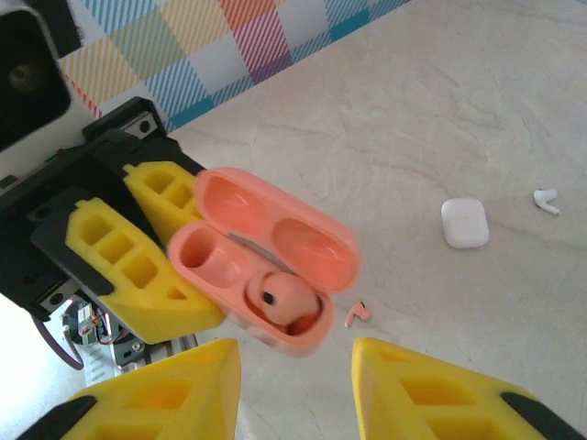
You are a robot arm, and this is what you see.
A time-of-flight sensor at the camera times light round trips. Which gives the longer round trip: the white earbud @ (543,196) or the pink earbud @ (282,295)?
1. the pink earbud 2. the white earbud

2. the white earbud

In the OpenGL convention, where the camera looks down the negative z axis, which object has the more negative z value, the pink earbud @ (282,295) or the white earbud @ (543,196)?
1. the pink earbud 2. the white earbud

2. the white earbud

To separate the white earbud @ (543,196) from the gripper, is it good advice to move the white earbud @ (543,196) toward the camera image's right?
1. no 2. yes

2. yes

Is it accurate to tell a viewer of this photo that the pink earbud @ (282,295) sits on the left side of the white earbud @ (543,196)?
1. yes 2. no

1. yes

